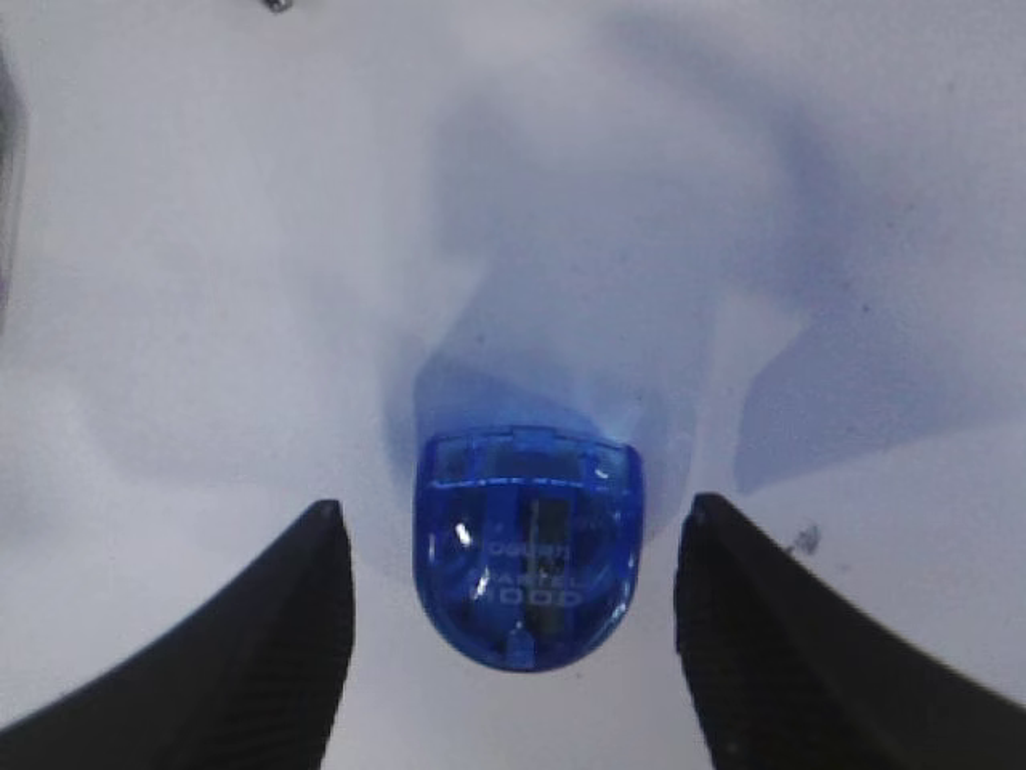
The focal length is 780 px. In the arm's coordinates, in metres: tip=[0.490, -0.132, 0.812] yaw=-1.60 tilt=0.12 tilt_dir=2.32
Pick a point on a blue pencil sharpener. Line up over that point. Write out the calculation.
Blue pencil sharpener: pixel (528, 547)
Where the gripper would land: (509, 512)
Offset right in the picture ≈ 0.002 m
Offset up in the picture ≈ -0.006 m
Picture right, in the arm's axes = (cos(yaw), sin(yaw)) = (cos(-1.60), sin(-1.60)) = (-0.029, -1.000)
Picture up, in the arm's axes = (-sin(yaw), cos(yaw)) = (1.000, -0.029)
Move = offset right · picture right + offset up · picture up = 0.002 · (-0.029, -1.000) + (-0.006) · (1.000, -0.029) = (-0.006, -0.002) m
Target = tip + move = (0.490, -0.132) + (-0.006, -0.002) = (0.484, -0.134) m
Distance to move = √((-0.006)² + (-0.002)²) = 0.006 m
Lined up before moving (within 0.02 m)? 0.006 < 0.02, so yes
